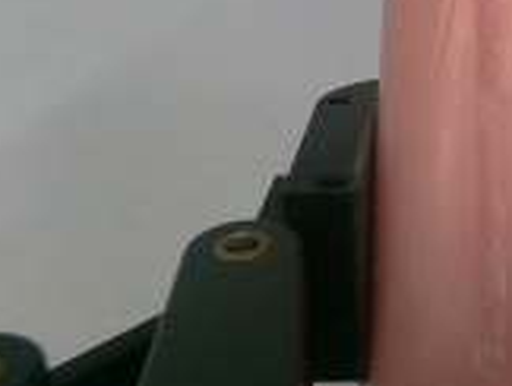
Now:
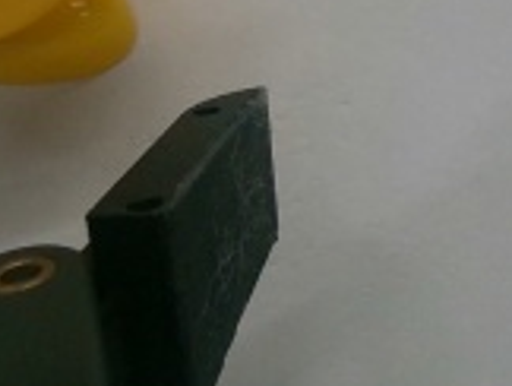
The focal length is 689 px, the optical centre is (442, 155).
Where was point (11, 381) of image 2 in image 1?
on the gripper
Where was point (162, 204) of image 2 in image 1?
on the gripper
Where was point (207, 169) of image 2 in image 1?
on the gripper
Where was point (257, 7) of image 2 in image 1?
out of view
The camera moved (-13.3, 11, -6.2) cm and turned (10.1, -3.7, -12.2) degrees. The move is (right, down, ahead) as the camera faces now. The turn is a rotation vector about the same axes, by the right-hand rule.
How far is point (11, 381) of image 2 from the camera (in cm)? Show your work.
Same point in image 1: it moves with the camera, so can't triangulate
Depth: about 5.8 cm
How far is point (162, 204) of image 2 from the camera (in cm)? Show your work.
Same point in image 1: it moves with the camera, so can't triangulate
Depth: about 7.5 cm
